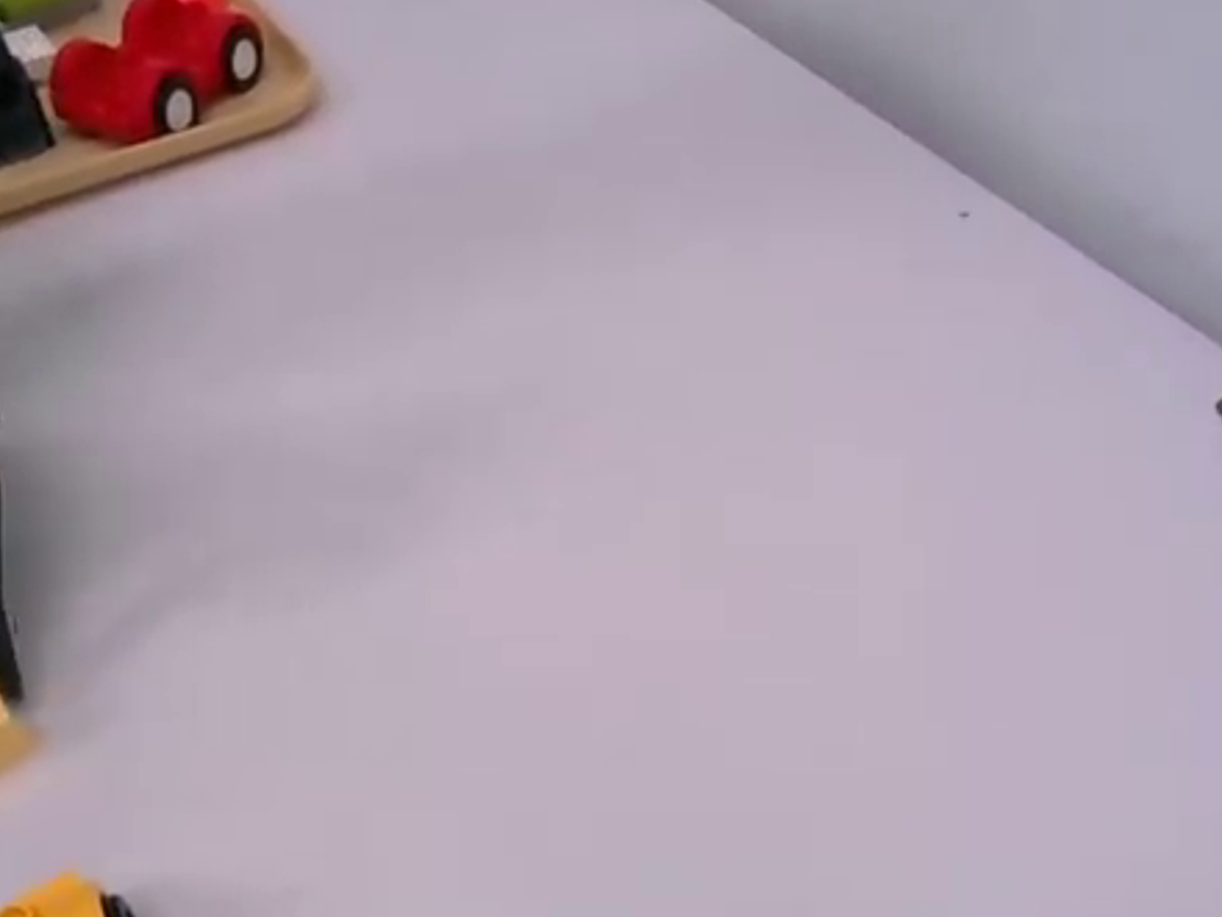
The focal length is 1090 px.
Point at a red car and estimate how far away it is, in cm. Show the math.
Position in the image: (184, 54)
Edges: (68, 123), (241, 11)
Size in pixels = √((241 - 68)² + (123 - 11)²) = 206 px
Real size ≈ 9.1 cm
Distance = focal length × real size / size in pixels = 1090 × 9.1 / 206 = 48.2 cm
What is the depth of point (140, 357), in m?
0.40
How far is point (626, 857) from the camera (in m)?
0.27
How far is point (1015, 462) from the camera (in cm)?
34.9
